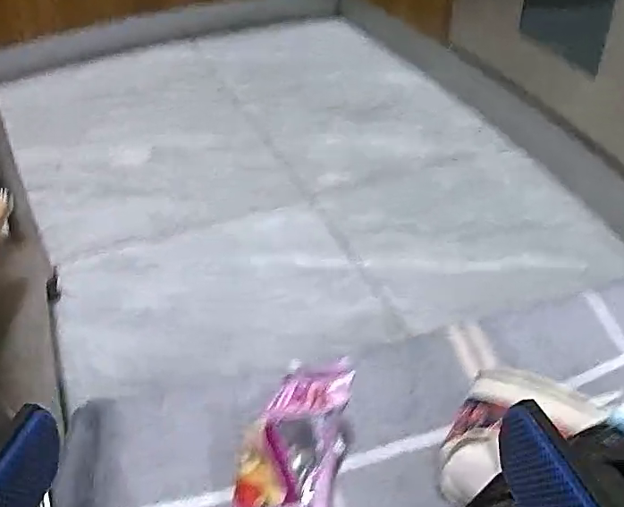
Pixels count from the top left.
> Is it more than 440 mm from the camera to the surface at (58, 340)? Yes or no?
yes
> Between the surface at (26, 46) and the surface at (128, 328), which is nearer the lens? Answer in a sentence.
Between the surface at (26, 46) and the surface at (128, 328), the nearer to the camera turns out to be the surface at (128, 328).
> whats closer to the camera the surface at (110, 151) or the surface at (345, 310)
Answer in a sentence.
The surface at (110, 151) and the surface at (345, 310) differ in depth, and the closer of them is the surface at (345, 310).
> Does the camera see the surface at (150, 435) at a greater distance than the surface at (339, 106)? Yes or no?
no
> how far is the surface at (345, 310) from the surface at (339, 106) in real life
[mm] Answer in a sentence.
Between the surface at (339, 106) and the surface at (345, 310), the distance is 544 mm.
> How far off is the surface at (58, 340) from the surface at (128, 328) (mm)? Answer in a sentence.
Going straight from the surface at (128, 328) to the surface at (58, 340) covers 94 mm.
